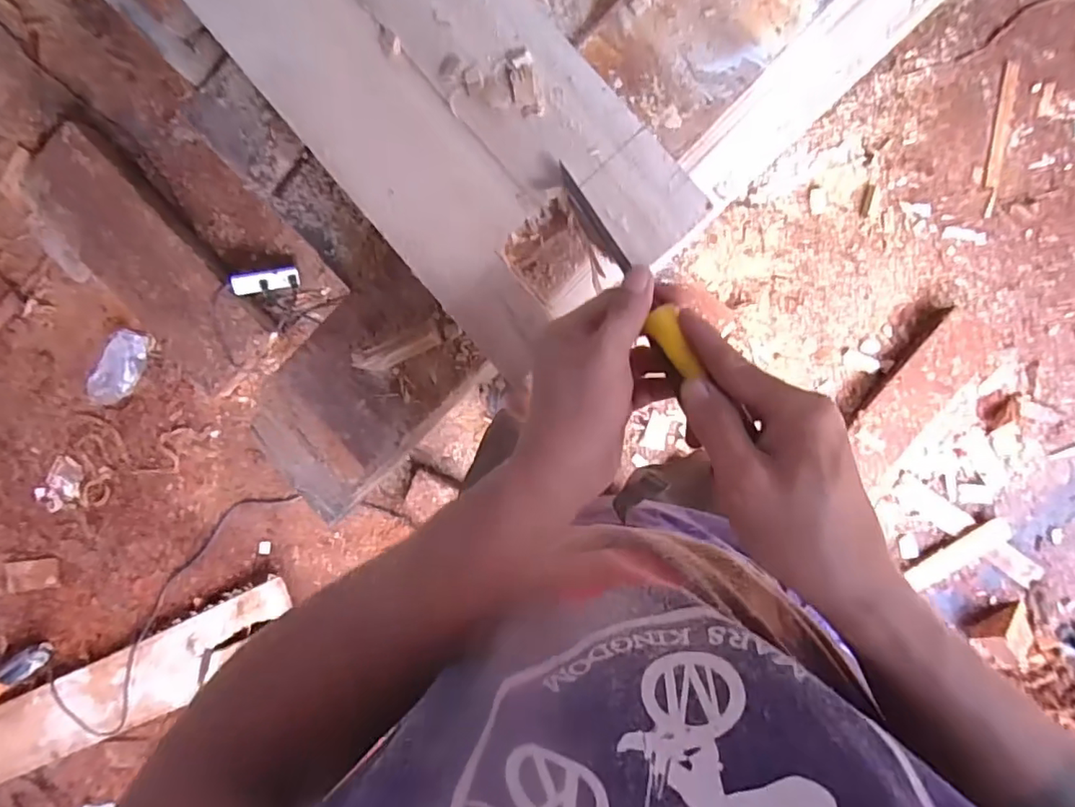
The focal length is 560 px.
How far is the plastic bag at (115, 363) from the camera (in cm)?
137.9
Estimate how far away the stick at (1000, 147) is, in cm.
113.8
